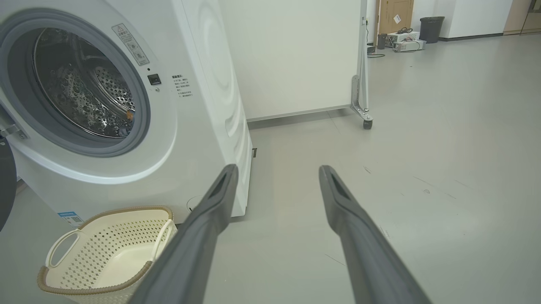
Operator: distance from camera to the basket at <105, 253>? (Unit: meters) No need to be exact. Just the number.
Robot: 0.58
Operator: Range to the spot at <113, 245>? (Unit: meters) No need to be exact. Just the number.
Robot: 0.59
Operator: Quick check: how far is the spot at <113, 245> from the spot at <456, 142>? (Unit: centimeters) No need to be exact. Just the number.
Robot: 126
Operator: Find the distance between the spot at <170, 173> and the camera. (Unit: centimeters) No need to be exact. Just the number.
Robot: 53
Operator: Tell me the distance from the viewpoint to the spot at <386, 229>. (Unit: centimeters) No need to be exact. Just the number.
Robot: 55
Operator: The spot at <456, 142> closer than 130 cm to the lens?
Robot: yep
